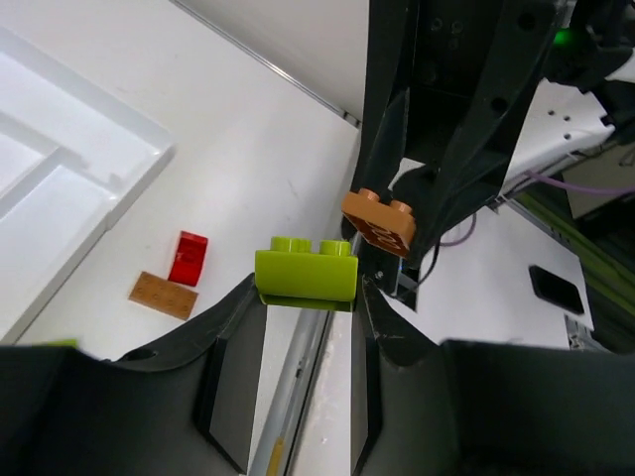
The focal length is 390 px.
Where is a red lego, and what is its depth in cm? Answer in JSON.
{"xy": [192, 245], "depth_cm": 43.9}
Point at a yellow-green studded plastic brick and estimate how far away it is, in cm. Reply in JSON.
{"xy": [296, 277], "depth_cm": 12.1}
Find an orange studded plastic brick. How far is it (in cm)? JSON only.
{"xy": [153, 292], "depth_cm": 40.5}
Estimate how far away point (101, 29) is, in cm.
54.1
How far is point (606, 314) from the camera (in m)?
2.848
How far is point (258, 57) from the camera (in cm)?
69.3
